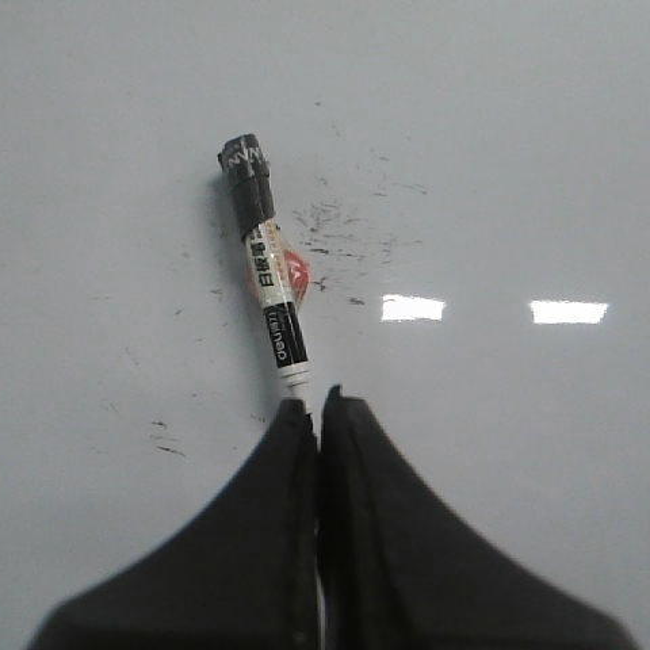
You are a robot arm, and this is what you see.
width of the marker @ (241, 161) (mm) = 16
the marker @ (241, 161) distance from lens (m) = 0.30
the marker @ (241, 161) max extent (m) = 0.12
